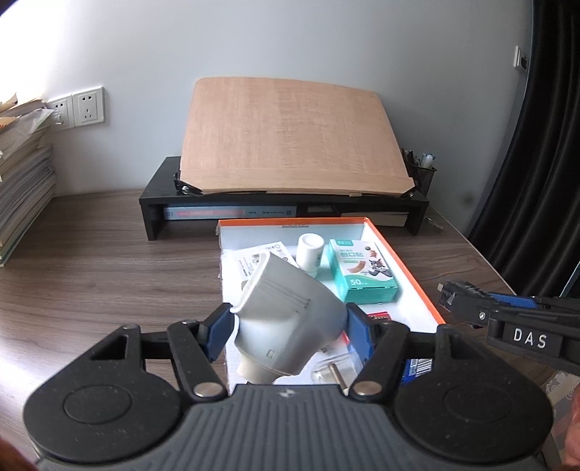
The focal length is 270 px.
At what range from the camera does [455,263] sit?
0.43 meters

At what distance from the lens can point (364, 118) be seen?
473 millimetres

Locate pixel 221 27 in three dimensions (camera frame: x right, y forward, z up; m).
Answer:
(-0.131, 0.383, 0.427)

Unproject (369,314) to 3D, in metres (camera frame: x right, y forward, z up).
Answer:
(0.095, 0.304, -0.079)

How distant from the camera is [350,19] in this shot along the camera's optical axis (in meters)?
0.40

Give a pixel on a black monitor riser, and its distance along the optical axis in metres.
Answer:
[290,199], 0.394 metres

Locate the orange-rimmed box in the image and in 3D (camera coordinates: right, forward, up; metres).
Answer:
(404, 275), at (0.146, 0.323, -0.036)

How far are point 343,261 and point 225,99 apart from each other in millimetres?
352

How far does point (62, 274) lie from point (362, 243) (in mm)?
459

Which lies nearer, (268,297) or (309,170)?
(268,297)

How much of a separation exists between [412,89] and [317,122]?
0.969 feet

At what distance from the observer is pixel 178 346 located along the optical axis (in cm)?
8.0

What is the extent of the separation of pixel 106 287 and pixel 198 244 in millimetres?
156

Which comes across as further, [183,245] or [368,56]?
[368,56]

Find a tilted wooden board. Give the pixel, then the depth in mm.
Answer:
(286, 138), 421 mm

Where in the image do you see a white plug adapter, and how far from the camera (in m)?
[286,319], 0.120 m

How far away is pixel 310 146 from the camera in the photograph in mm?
424

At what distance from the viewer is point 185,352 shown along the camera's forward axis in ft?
0.25

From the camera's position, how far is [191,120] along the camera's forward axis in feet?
1.32

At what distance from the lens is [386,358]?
0.07 m

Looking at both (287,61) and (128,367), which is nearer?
(128,367)
